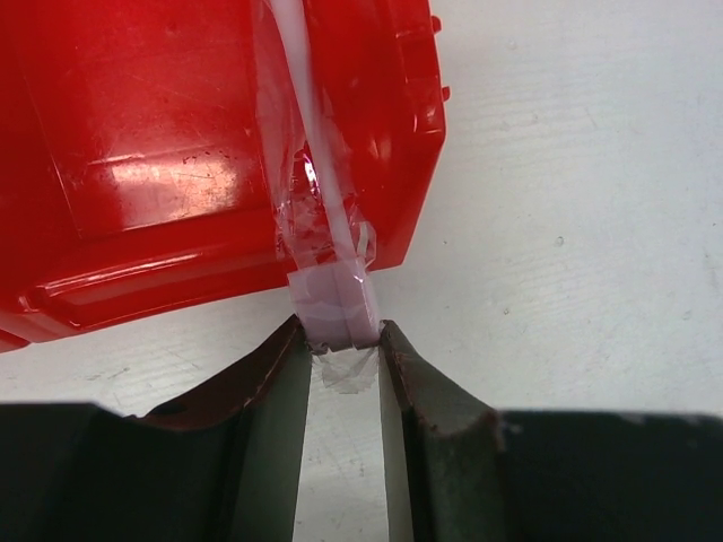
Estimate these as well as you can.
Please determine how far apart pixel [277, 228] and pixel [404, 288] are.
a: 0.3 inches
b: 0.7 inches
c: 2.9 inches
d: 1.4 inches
c
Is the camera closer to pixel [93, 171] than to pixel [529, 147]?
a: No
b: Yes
b
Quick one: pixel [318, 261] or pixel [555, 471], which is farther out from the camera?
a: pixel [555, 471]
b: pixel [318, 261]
b
